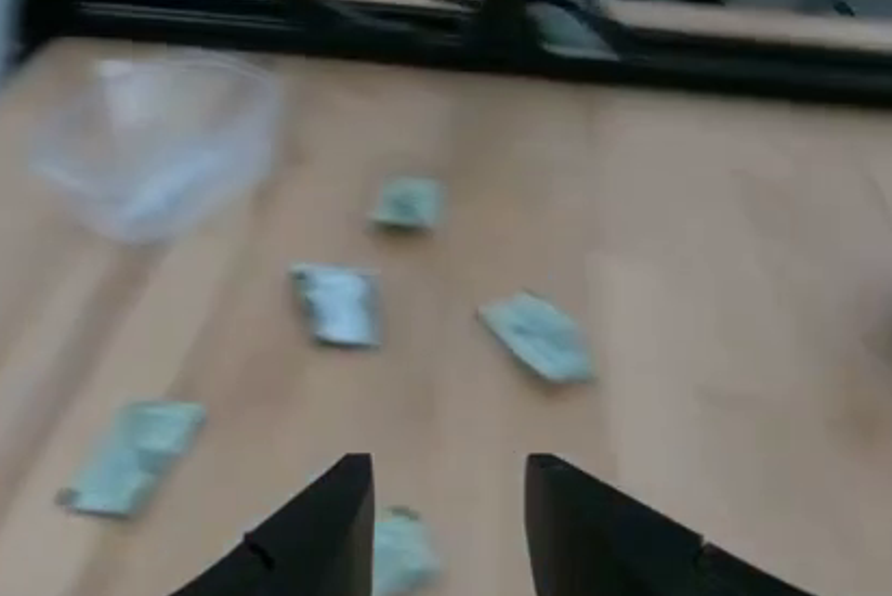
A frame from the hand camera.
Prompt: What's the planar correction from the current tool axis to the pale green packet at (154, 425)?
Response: 4.1 inches to the left, 2.9 inches down

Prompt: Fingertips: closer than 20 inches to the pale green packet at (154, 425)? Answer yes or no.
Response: Yes

